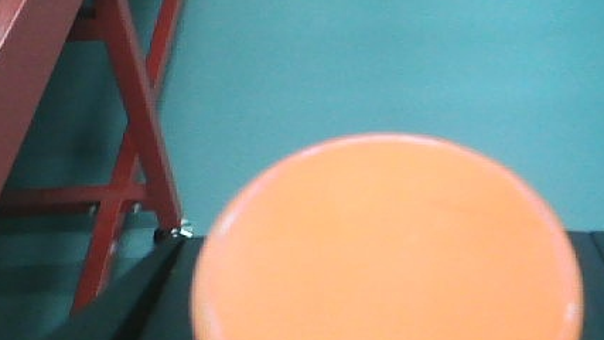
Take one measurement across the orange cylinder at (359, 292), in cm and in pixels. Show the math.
Real size ~ 4.8 cm
Endpoints: (193, 292), (580, 292)
Apparent size = 580 - 193 = 387 px
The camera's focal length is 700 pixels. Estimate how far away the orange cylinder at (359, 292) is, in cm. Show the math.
Depth = focal length * real size / apparent size = 700 * 4.8 / 387 = 8.7 cm
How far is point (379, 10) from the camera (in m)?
1.973
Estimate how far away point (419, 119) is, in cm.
165.6
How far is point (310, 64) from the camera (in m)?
1.796
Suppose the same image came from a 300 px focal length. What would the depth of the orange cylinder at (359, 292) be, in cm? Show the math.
Depth = focal length * real size / apparent size = 300 * 4.8 / 387 = 3.7 cm
